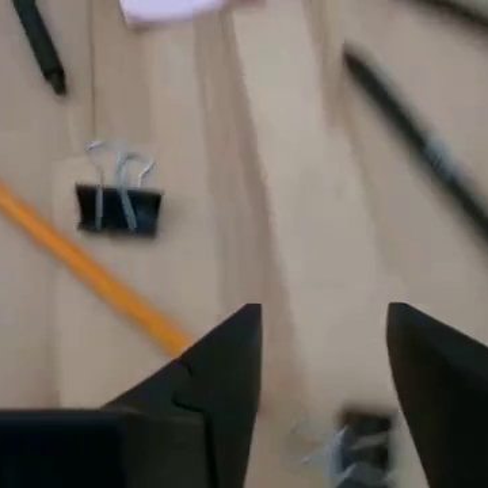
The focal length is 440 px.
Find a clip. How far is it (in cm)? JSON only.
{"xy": [340, 448], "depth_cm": 16.2}
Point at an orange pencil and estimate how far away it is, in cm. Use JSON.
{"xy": [63, 244], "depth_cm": 18.0}
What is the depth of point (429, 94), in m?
0.206
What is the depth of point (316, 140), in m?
0.198
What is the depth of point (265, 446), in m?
0.162
